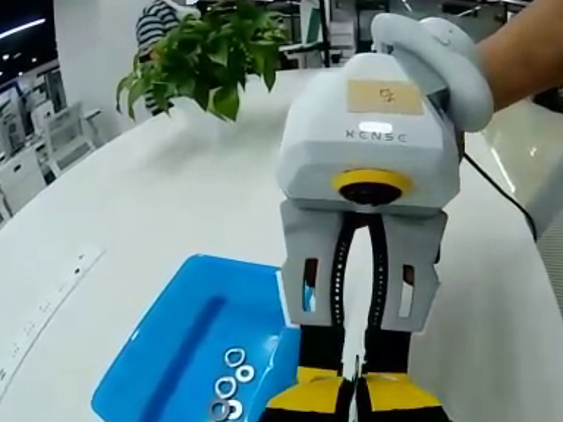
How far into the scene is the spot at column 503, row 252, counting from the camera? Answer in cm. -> Somewhere near 27.5 cm.
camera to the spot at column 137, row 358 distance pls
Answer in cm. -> Depth: 20.4 cm.
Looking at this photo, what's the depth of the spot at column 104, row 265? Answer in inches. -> Somewhere near 15.0 in.
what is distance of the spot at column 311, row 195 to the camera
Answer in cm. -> Roughly 12.6 cm.
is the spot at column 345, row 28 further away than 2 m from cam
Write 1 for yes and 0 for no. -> 1
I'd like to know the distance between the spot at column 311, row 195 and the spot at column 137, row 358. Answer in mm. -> Approximately 190 mm.
